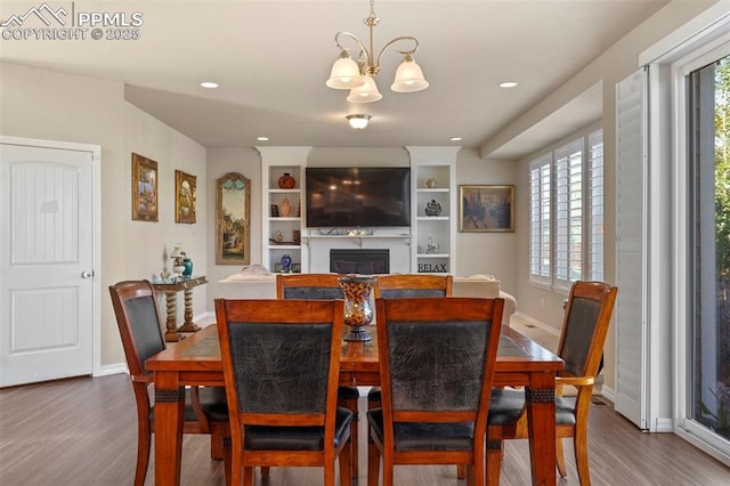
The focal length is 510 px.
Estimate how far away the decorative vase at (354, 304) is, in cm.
233.2
